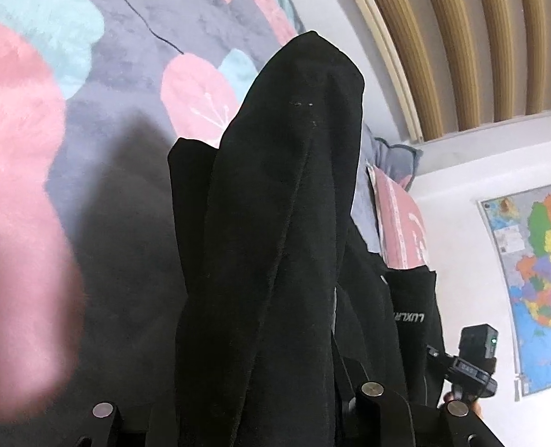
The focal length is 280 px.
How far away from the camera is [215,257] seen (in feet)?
0.277

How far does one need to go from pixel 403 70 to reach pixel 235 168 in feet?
3.477

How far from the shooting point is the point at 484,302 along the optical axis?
35.70 inches

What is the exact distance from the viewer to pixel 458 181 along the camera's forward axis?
113.0cm

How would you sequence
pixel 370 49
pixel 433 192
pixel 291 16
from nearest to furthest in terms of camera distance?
pixel 291 16
pixel 370 49
pixel 433 192

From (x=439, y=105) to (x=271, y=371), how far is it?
1.261m

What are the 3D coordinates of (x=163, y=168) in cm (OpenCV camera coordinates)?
(-7.6, -3.9, 18.4)

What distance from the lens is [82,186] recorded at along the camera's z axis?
11.8cm

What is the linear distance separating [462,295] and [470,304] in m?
0.053

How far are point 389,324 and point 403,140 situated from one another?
1191 millimetres

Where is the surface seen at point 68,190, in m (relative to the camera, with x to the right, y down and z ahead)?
(-0.099, -0.019, 0.110)

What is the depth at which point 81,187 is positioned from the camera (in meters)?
0.117

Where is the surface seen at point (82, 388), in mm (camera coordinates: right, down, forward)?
(-85, 67, 86)

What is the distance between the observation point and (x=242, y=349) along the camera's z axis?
0.070m

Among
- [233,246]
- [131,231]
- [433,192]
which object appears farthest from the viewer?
[433,192]

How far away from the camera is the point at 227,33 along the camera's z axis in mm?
353

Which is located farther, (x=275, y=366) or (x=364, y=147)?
(x=364, y=147)

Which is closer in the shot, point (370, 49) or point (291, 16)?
point (291, 16)

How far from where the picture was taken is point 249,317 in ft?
0.247

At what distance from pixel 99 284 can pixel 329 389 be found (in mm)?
110

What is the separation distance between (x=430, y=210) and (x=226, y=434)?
1.391 m

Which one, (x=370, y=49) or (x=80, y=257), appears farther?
(x=370, y=49)

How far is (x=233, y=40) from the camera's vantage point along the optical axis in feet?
1.200
